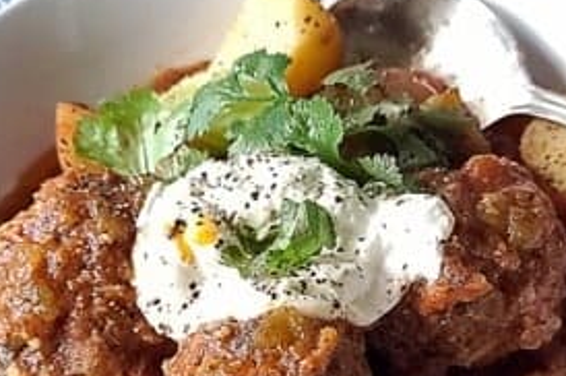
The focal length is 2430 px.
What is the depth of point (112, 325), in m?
0.496
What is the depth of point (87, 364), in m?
0.495
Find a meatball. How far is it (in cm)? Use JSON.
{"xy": [67, 304], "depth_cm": 49.4}
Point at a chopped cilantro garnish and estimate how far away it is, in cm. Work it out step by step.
Location: (281, 124)
Opposite edges: (79, 124), (476, 129)
Size in the image = √((476 - 79)² + (129 - 124)²) = 397 px
Physical size ≈ 8.3 cm
Distance from the camera = focal length · physical size / size in the image = 2430 · 8.3 / 397 = 50.8 cm
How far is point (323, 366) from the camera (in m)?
0.463
